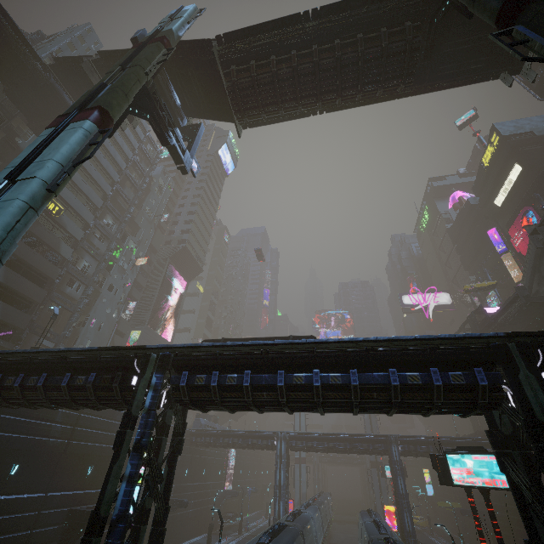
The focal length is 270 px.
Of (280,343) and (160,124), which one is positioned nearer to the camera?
(280,343)

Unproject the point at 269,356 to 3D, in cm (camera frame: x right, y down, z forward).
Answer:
(-12, 333, 1070)

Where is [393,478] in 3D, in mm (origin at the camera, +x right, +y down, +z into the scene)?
(14140, 23993, 31531)

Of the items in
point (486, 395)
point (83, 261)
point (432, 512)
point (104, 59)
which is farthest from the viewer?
point (432, 512)

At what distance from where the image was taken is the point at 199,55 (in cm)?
1809

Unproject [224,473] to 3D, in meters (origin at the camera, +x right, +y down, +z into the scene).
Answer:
(-8.35, 35.74, 48.16)

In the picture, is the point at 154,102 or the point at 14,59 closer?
the point at 154,102

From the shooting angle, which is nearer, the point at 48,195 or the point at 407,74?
the point at 48,195

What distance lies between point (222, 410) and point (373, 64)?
814 inches

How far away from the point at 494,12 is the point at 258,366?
1381cm

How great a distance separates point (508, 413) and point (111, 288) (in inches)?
1862

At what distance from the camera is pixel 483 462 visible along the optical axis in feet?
45.4

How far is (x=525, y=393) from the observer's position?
8484 mm

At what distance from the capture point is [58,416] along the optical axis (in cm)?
2033

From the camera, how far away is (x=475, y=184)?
52.6 m

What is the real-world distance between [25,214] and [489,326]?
44.3m

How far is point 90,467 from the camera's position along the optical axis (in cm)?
2272

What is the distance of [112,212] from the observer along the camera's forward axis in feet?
137

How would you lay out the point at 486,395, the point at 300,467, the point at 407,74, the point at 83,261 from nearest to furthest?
the point at 486,395, the point at 407,74, the point at 83,261, the point at 300,467

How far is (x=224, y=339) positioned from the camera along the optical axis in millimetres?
18062

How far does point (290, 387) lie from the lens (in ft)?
33.9

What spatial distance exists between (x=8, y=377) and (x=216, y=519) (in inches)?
1744

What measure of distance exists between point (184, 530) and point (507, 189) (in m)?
67.7
